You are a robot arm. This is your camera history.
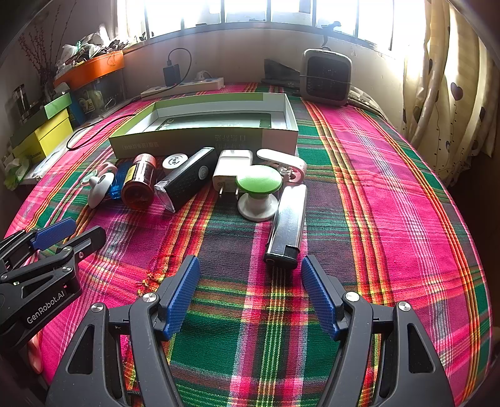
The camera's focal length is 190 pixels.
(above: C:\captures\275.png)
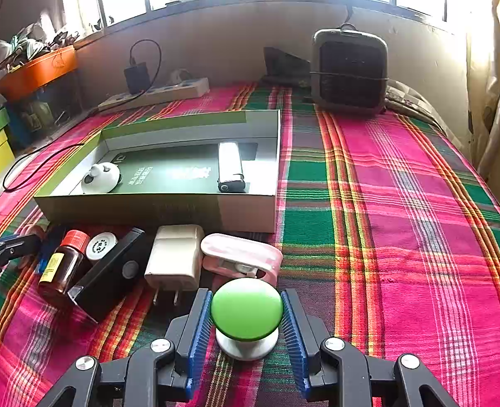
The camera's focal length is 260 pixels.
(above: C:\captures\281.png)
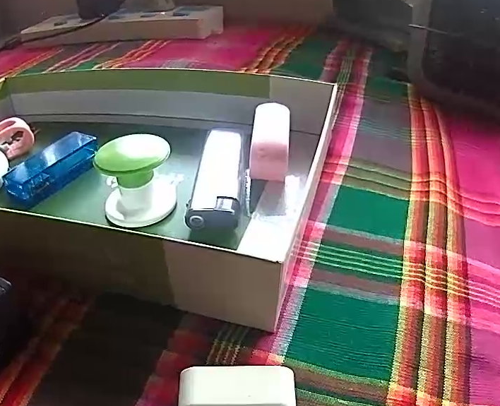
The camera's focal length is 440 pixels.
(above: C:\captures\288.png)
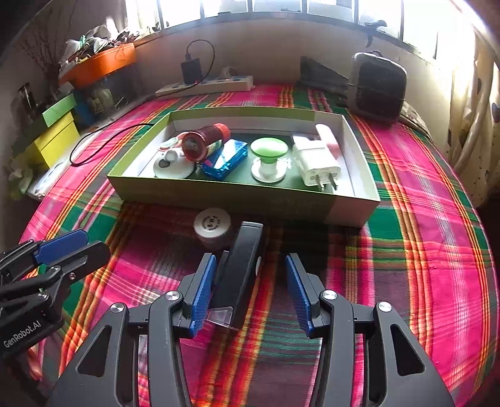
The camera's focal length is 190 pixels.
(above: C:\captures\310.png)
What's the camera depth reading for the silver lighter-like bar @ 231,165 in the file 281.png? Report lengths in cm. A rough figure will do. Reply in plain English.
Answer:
The depth is 23 centimeters.
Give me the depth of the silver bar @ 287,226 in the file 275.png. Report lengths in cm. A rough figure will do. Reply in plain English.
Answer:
14 centimeters from the camera.
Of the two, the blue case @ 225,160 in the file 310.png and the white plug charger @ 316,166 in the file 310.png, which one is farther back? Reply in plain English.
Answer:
The blue case is further away.
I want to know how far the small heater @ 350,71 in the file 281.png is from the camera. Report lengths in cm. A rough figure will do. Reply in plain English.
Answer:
32 centimeters, roughly.
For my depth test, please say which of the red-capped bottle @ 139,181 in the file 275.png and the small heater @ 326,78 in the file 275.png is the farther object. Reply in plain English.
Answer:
The small heater is farther.
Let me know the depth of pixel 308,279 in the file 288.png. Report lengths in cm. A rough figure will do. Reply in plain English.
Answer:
Maybe 17 centimeters.
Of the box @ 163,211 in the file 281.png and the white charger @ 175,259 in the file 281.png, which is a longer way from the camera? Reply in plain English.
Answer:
The more distant is the box.
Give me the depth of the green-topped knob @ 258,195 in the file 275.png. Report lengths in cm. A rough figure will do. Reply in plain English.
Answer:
Estimated at 14 centimeters.
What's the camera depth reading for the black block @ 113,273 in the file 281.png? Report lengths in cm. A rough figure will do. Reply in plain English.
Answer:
Its depth is about 14 centimeters.
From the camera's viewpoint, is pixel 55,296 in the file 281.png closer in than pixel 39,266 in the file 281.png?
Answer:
yep
